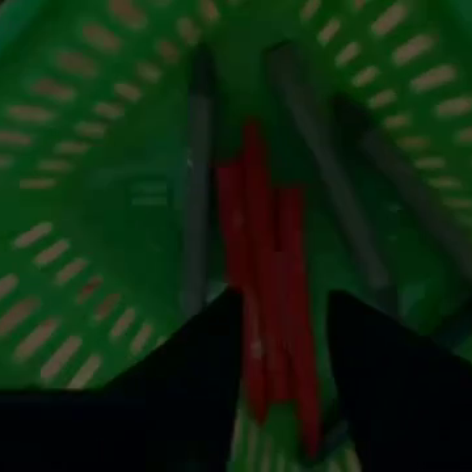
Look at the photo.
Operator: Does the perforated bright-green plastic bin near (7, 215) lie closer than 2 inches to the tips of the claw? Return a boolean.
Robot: False
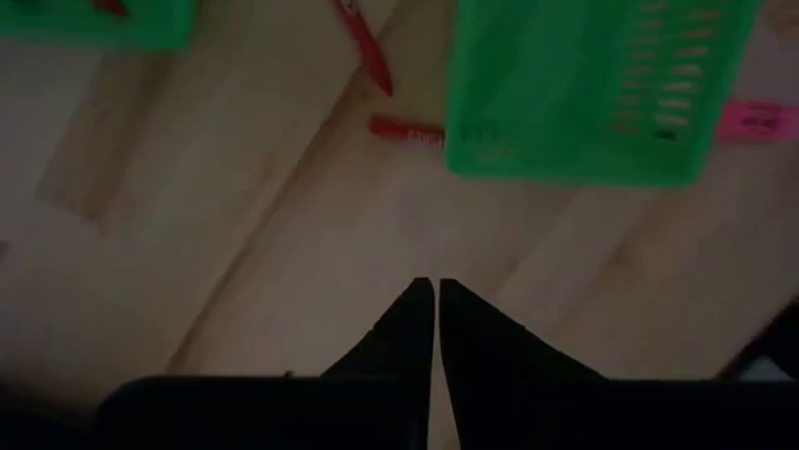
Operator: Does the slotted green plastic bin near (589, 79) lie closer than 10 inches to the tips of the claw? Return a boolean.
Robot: True
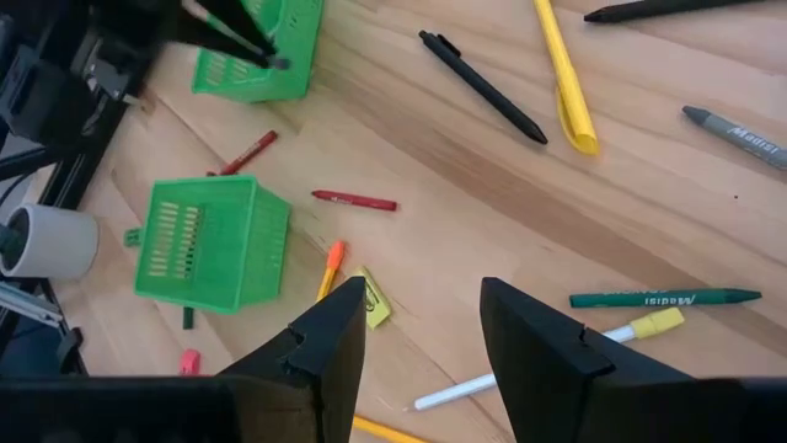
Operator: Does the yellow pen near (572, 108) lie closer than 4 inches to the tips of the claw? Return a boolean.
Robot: False
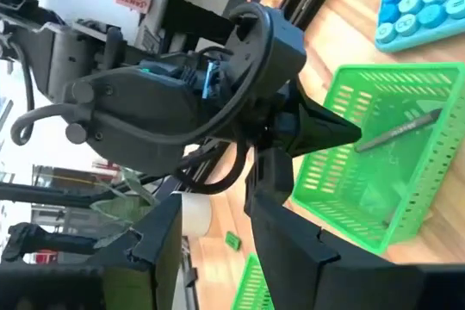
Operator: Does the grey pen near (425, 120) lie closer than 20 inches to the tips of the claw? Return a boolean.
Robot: True
